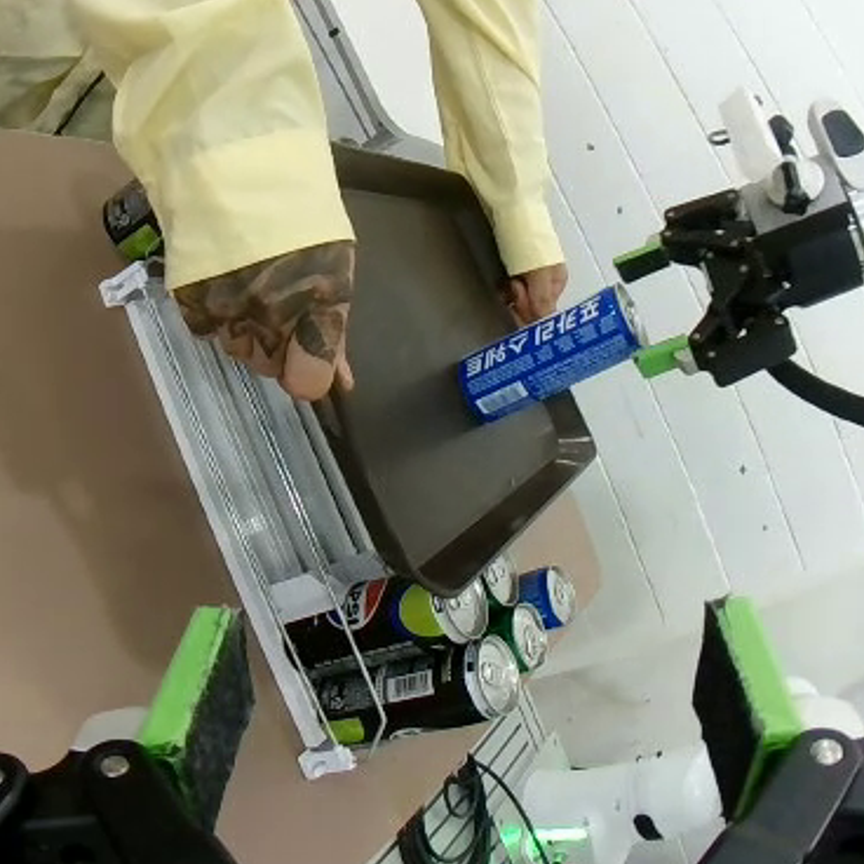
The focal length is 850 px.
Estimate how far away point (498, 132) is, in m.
0.708
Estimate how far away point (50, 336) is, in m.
0.528
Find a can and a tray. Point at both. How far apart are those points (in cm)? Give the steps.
Can: at (543, 353), depth ≈ 57.5 cm
Tray: at (397, 419), depth ≈ 52.9 cm
Gap in the image plane ≈ 11.1 cm
Depth gap = 57.5 - 52.9 = 4.6 cm
Straight-line distance = √(gap in the image plane² + depth gap²) = √(11.1² + 4.6²) = 12.0 cm
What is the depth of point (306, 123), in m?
0.379
